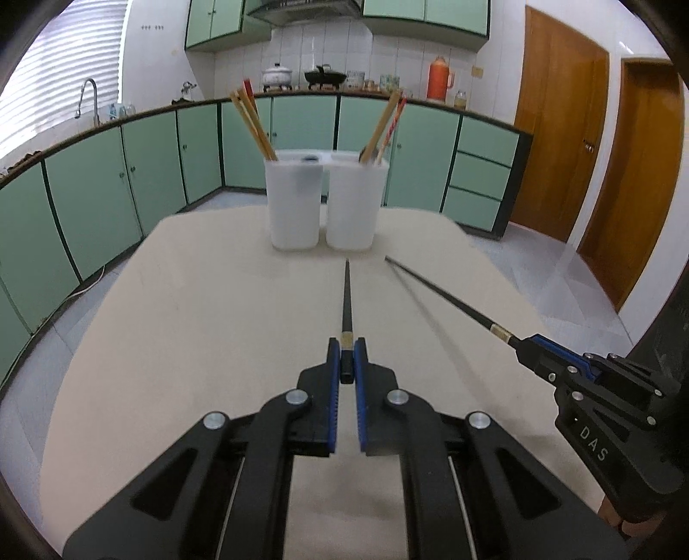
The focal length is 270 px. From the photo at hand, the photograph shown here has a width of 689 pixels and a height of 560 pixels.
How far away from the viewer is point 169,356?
199 millimetres

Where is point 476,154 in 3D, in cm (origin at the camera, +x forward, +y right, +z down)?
(129.1, 76.4, -75.3)

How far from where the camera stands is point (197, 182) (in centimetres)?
158.2

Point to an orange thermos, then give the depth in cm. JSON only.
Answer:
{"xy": [438, 80], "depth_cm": 118.6}

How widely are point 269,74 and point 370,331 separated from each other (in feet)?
6.733

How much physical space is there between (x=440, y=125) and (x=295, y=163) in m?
1.382

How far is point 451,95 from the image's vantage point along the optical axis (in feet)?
4.336

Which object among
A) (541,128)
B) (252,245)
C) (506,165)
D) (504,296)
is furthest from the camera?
(541,128)

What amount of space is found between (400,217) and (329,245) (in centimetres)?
17.7

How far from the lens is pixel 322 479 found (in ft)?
0.456

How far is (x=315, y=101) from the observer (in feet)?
4.443

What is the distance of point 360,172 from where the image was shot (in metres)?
0.286

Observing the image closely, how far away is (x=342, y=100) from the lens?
131.4 cm

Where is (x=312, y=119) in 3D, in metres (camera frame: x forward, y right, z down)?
(1.434, -0.217, -1.030)

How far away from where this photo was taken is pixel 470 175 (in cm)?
138.4

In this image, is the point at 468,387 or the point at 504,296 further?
the point at 504,296

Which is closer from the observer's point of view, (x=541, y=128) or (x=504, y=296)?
(x=504, y=296)

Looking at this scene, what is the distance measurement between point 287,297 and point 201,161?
183.3 cm

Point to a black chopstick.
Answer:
(347,297)

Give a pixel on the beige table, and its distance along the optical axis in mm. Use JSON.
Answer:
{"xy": [207, 310], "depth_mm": 251}
